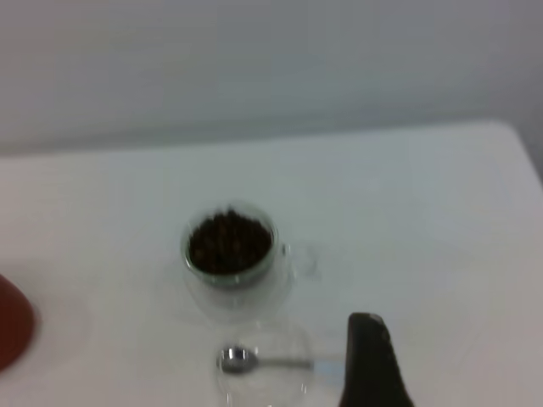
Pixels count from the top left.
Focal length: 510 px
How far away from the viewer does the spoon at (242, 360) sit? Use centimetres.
Around 45.8cm.
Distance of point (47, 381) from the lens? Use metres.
0.466m from the camera.
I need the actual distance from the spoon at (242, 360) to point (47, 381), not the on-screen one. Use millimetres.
Roughly 176mm in a straight line.
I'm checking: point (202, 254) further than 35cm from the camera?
Yes.
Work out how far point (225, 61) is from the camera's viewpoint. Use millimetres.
599mm from the camera.
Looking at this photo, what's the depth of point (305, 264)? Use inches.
It's roughly 20.4in from the lens.
